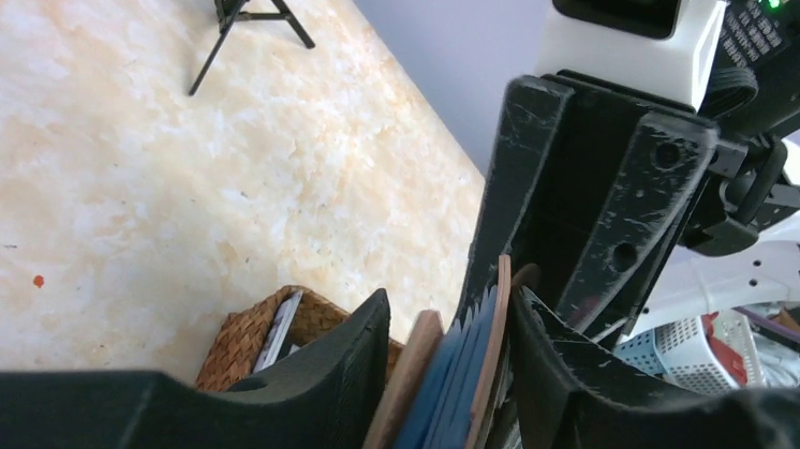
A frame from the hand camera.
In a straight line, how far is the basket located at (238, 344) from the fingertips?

205mm.

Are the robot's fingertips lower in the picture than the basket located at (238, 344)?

No.

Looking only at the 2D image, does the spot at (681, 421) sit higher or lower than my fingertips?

Lower.

